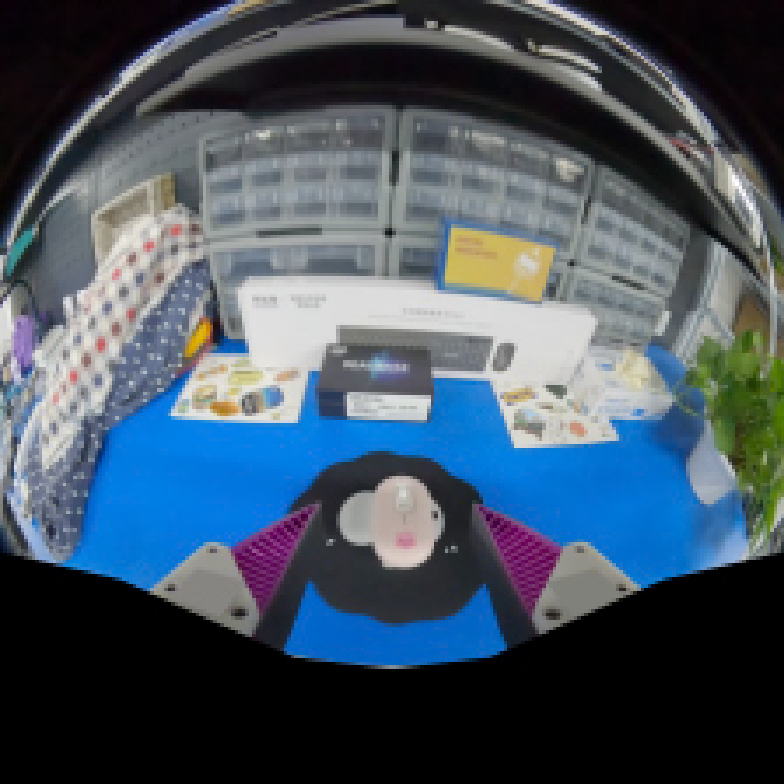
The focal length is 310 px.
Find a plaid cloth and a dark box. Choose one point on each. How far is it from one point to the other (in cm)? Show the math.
Plaid cloth: at (155, 250), depth ≈ 33.8 cm
Dark box: at (355, 383), depth ≈ 38.0 cm
Gap across the image ≈ 40.3 cm
Depth gap = 38.0 - 33.8 = 4.2 cm
Straight-line distance = sqrt(gap across the image^2 + depth gap^2) = sqrt(40.3^2 + 4.2^2) = 40.5 cm
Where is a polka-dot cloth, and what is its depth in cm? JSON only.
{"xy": [152, 362], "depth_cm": 36.1}
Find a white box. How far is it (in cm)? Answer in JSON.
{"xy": [288, 323], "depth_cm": 40.9}
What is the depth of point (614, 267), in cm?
38.6
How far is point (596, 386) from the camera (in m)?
0.409
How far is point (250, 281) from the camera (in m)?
0.390
